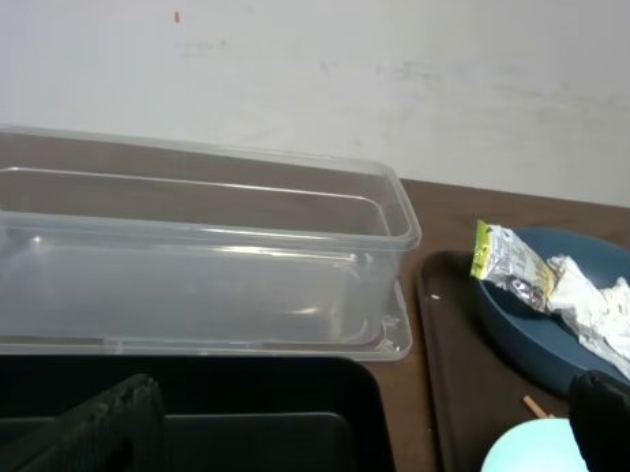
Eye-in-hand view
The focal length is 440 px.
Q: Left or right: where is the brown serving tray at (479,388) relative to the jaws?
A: right
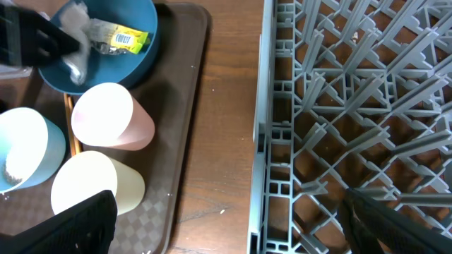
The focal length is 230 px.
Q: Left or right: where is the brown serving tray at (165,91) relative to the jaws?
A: left
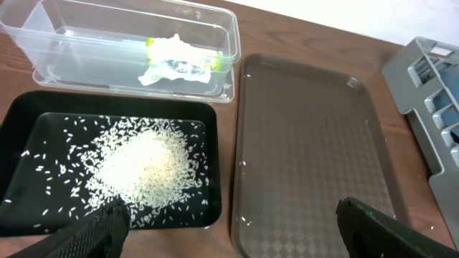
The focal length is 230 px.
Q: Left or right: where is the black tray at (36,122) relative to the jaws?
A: left
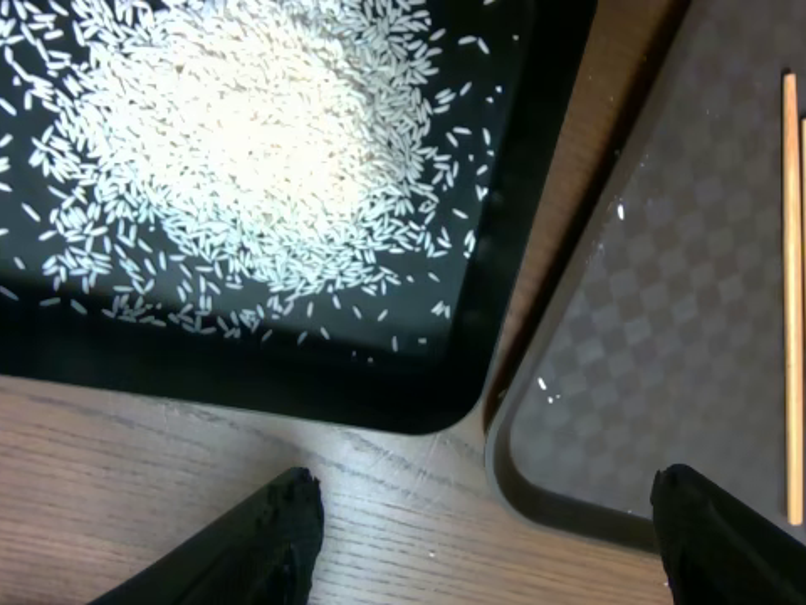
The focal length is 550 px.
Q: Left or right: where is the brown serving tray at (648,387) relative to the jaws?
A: right
